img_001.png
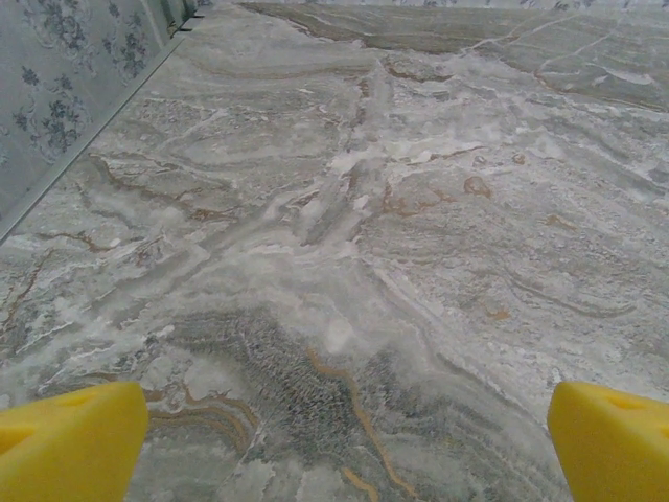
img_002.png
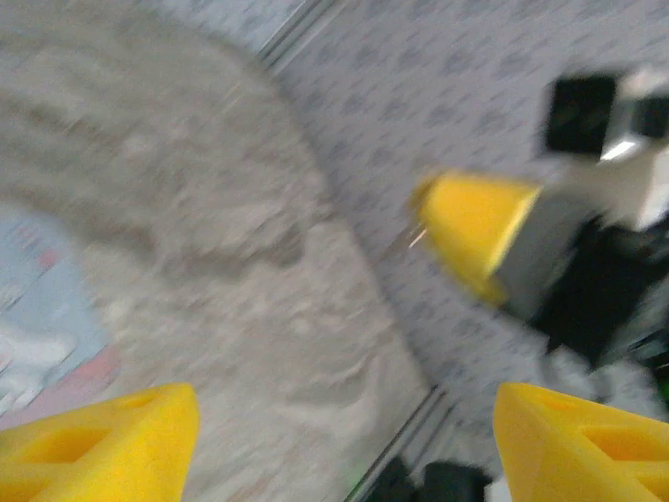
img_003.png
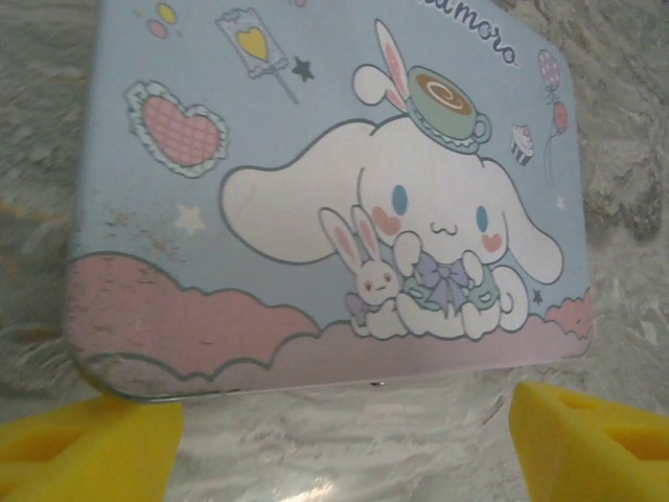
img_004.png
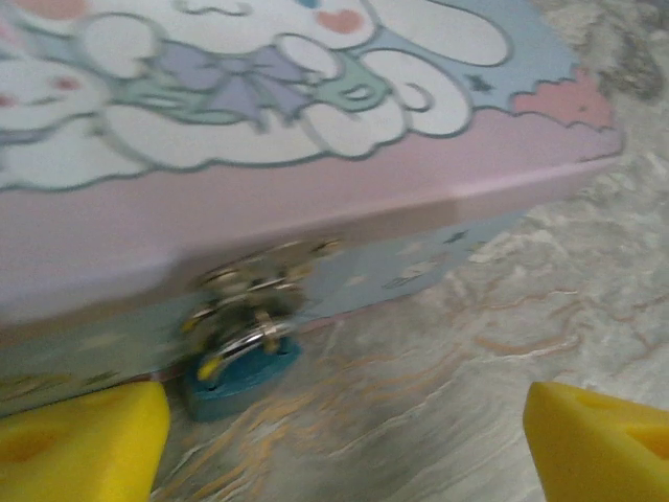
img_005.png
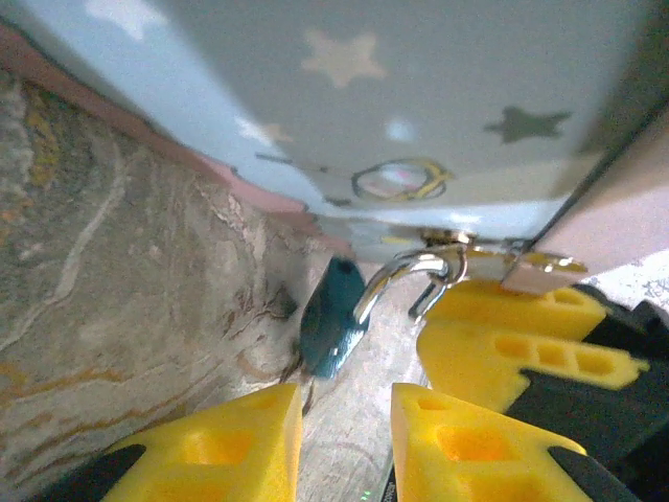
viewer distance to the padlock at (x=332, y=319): 10.7 centimetres
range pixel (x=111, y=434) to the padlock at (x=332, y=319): 5.6 centimetres
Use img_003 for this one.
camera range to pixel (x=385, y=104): 11.0 centimetres
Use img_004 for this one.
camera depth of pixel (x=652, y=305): 18.6 centimetres
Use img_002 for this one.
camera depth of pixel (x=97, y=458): 6.0 centimetres
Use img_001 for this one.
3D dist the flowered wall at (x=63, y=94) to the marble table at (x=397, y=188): 28.9 centimetres
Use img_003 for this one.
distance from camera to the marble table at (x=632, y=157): 40.5 centimetres
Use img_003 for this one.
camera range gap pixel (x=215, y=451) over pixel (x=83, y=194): 7.6 centimetres
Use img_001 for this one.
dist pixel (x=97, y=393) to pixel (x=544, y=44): 35.0 centimetres
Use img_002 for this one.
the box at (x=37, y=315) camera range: 25.5 centimetres
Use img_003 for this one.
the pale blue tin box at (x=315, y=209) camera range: 9.3 centimetres
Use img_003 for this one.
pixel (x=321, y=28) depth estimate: 10.1 centimetres
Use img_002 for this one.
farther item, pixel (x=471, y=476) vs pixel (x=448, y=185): pixel (x=471, y=476)
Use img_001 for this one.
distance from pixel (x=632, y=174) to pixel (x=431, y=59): 15.7 centimetres
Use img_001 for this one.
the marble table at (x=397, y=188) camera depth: 21.7 centimetres
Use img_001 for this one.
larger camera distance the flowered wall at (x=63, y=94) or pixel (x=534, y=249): the flowered wall at (x=63, y=94)
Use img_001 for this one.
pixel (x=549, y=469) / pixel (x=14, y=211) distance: 27.9 centimetres
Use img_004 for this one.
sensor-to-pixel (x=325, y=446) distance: 10.9 centimetres
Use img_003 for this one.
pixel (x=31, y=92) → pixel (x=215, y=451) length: 13.4 centimetres
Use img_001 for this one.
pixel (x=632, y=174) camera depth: 21.3 centimetres
